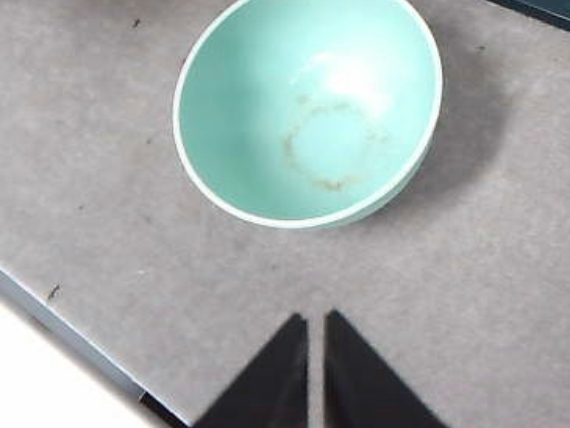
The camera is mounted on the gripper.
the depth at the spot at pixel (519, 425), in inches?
about 11.4 in

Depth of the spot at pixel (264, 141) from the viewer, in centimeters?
about 35.2 cm

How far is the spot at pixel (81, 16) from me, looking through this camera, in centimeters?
about 42.5 cm

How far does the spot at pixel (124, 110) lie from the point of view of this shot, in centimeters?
about 39.6 cm

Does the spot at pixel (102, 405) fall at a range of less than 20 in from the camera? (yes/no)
yes

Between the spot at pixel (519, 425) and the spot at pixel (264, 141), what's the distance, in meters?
about 0.173 m

